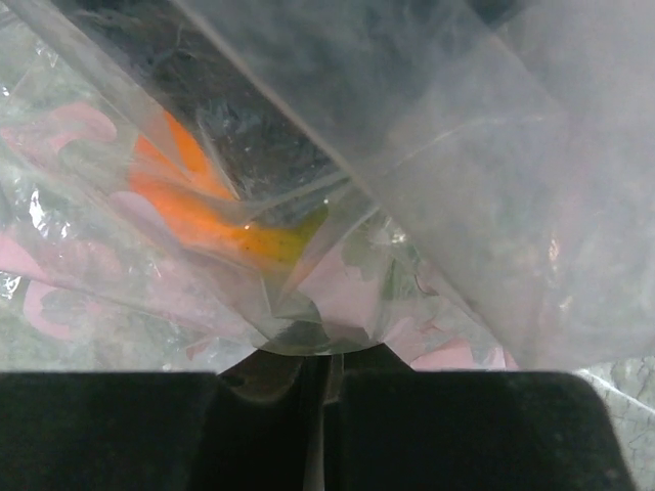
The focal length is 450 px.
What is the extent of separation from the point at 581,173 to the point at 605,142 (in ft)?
0.046

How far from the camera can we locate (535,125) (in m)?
0.165

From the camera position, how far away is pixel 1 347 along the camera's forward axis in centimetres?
17.4

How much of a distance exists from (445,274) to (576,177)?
6.6 cm

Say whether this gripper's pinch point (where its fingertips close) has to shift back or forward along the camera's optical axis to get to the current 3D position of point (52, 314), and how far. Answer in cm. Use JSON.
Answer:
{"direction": "forward", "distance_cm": 2.2}

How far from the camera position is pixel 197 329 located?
0.567ft

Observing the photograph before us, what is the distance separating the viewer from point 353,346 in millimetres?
94

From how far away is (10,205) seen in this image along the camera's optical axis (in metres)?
0.159

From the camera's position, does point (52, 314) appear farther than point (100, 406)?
Yes

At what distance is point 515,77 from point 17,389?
0.557ft

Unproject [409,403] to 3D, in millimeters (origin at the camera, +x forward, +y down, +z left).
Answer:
(32, 11, -6)

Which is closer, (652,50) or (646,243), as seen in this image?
(652,50)

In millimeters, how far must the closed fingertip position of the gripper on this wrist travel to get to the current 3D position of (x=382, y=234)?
31

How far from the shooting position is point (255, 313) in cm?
16.7

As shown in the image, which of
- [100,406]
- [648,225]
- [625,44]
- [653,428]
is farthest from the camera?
[653,428]

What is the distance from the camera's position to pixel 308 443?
0.065 m

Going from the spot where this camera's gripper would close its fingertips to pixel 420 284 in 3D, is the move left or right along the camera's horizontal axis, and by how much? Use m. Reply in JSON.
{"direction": "right", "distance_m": 0.034}

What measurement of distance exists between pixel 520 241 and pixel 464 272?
0.093ft

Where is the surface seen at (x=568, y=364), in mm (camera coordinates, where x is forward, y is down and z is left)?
(188, 52, -105)

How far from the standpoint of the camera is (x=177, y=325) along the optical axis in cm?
17.3

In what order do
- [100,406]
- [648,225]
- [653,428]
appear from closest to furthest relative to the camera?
[100,406] → [648,225] → [653,428]

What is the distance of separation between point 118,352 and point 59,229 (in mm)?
52

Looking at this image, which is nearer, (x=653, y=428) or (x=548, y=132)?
(x=548, y=132)

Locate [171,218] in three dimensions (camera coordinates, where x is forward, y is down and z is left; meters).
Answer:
(0.155, -0.009, 0.053)

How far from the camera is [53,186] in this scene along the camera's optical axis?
15.8cm

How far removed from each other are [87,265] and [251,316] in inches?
2.43

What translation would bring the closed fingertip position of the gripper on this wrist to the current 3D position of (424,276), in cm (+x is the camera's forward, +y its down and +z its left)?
(2.2, -0.6, -3.5)
